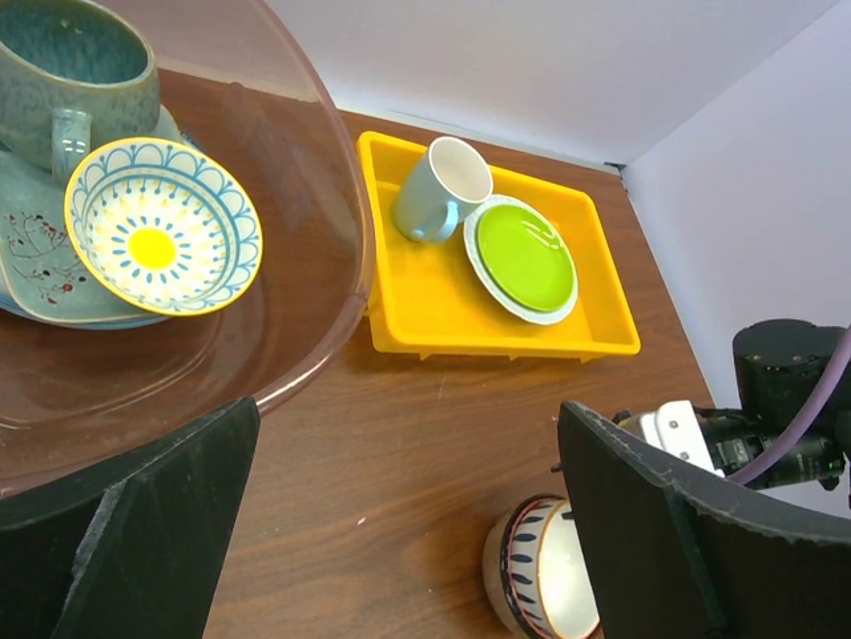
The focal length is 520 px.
Query: Sharing only one half of the picture, right or left, which half would mostly leave out the yellow-and-blue patterned bowl at x=164, y=225?
Options: left | right
Result: right
Query: Would panning the wrist camera slightly right bring the yellow-and-blue patterned bowl at x=164, y=225 nearer the image centre?
Options: no | yes
Result: no
